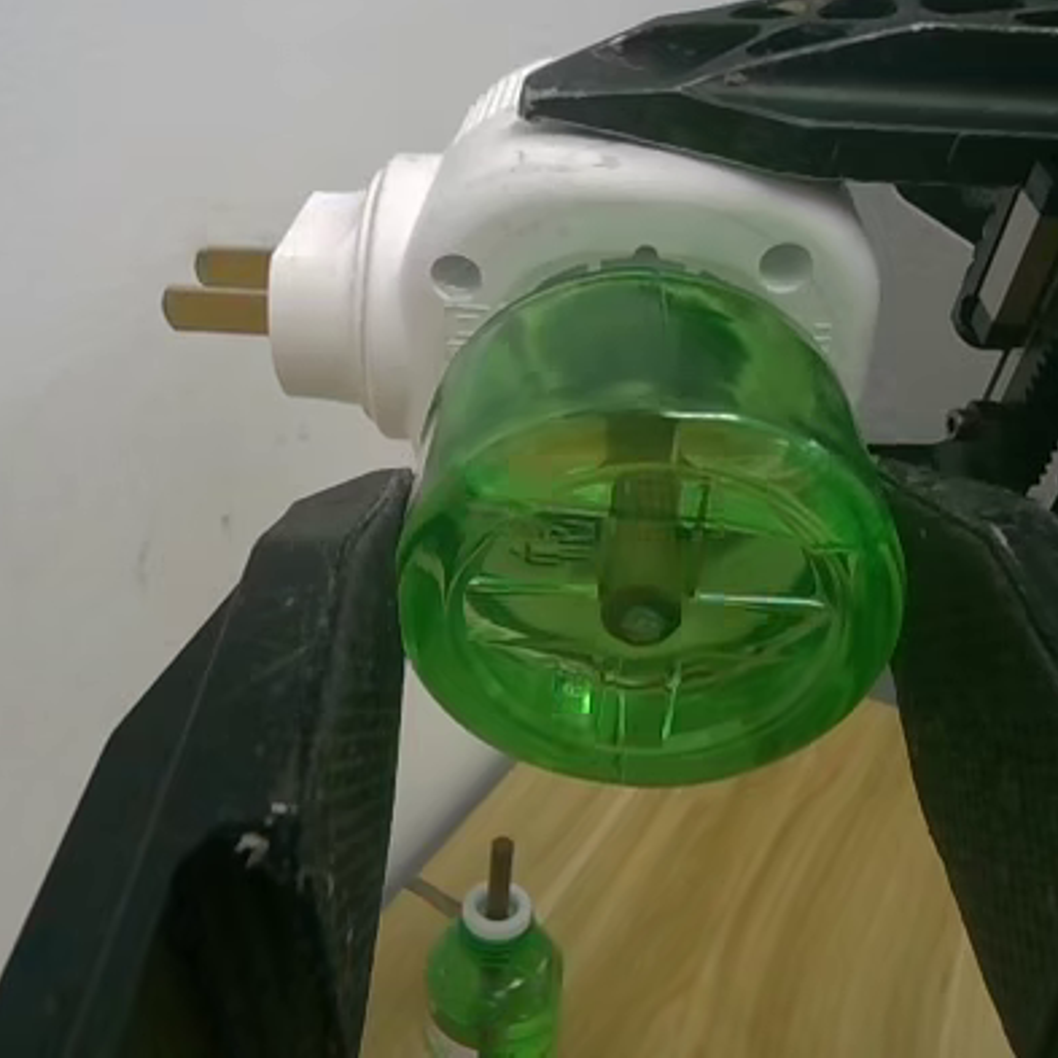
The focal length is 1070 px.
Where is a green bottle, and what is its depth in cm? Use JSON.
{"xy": [650, 566], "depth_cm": 8.3}
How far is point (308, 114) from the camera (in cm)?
28.2
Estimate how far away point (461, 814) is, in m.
0.448
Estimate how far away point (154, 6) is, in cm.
23.2
